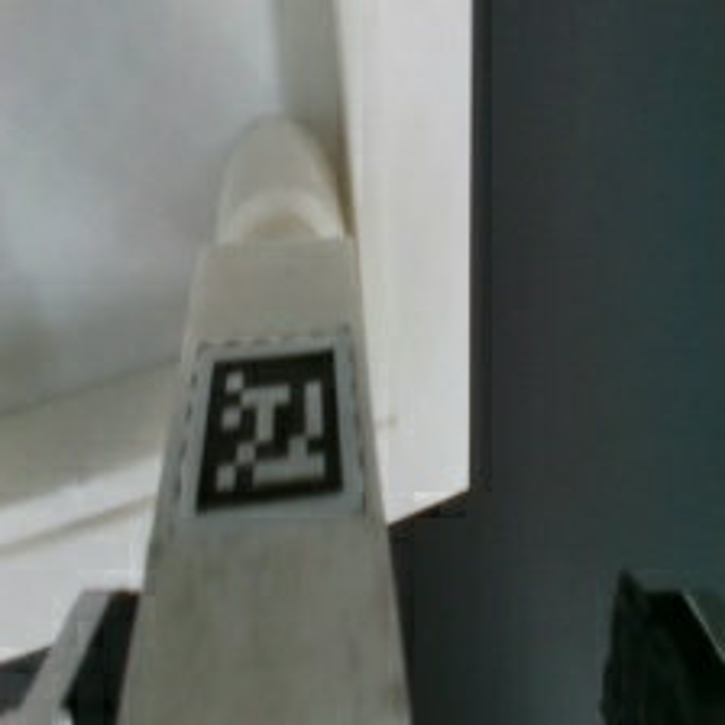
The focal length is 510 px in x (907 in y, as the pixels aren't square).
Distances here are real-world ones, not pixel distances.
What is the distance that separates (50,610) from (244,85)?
3.82 inches

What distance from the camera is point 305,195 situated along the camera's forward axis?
12.0 cm

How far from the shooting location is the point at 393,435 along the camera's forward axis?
141mm

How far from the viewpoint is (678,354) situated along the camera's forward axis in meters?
0.19

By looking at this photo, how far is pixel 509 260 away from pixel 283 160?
77 millimetres

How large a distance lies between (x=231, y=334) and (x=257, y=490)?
0.078 feet

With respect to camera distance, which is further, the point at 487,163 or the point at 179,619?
the point at 487,163

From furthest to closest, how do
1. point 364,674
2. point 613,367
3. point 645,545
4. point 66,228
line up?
point 645,545 > point 613,367 > point 66,228 > point 364,674

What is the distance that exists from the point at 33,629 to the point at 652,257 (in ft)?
0.66

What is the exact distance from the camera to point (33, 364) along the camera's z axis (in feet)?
0.48

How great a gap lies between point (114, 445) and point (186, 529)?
0.08 m

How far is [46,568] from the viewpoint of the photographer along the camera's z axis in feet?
0.45

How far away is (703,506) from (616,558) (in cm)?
3.8

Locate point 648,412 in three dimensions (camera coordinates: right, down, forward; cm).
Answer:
(10.6, 1.2, 19.3)

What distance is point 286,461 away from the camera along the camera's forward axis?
0.244 feet

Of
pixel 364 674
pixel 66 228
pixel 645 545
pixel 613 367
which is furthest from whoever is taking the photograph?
pixel 645 545

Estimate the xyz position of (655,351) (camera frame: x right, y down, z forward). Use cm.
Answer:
(10.3, -0.1, 18.4)

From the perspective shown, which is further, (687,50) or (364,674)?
(687,50)

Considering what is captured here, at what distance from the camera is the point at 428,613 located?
20.8cm

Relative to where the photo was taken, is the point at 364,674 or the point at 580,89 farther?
the point at 580,89

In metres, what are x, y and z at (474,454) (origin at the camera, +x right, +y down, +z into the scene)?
(0.039, 0.020, 0.187)

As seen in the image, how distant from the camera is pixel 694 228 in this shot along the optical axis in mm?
170

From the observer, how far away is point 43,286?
141 mm
